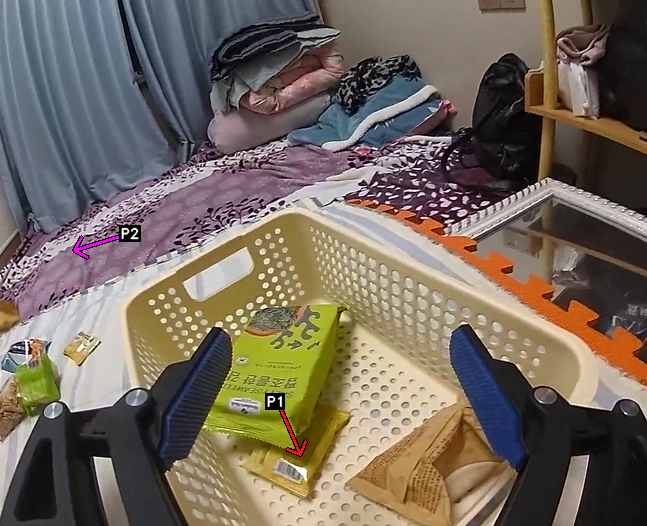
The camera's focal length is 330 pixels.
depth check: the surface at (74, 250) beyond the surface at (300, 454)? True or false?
True

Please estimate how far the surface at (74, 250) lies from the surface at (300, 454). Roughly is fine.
Straight line: 115 cm.

